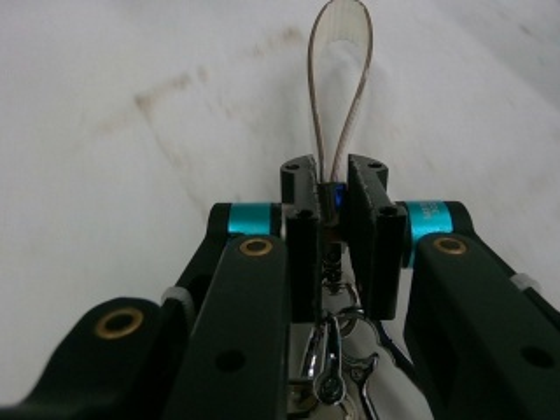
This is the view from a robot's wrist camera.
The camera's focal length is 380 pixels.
Q1. What's the as-the-crow-flies distance from the metal clip located at (x=329, y=359) to the spot at pixel (x=314, y=200)?
A: 2.4cm
B: 3.7cm
A1. B

Q2. Find the depth of the spot at pixel (x=377, y=301).
A: 8.7cm
B: 19.0cm
A2. A

Q3. What's the camera depth reading for the metal clip located at (x=329, y=359)?
A: 5.1cm
B: 8.8cm
A3. B

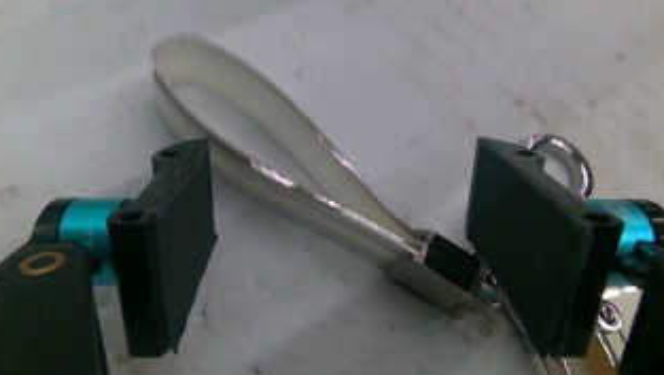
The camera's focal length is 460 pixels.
Q4. What's the as-the-crow-flies distance from the spot at pixel (x=138, y=153) to the white loop strap located at (x=276, y=153)?
A: 6.6cm
B: 3.4cm
A4. B

Q5. Find the depth of the white loop strap located at (x=276, y=153).
A: 42.4cm
B: 6.3cm
C: 22.4cm
D: 11.9cm
A5. D

Q6. What's the camera depth reading for the spot at pixel (x=620, y=327)?
A: 23.1cm
B: 10.9cm
A6. B

